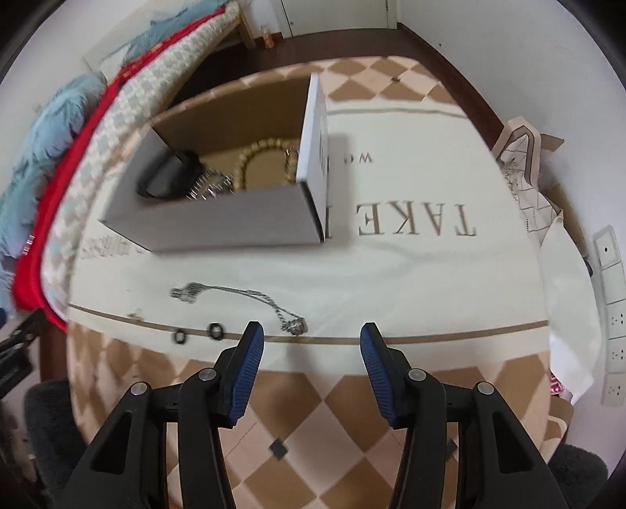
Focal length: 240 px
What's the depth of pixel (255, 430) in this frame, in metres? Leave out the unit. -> 0.139
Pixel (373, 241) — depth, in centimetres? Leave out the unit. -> 16.7
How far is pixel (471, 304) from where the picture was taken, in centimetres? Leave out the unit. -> 14.0
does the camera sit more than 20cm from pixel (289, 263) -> no
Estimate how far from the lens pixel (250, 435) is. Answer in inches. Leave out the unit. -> 5.4
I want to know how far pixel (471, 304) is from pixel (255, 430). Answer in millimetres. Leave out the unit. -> 176
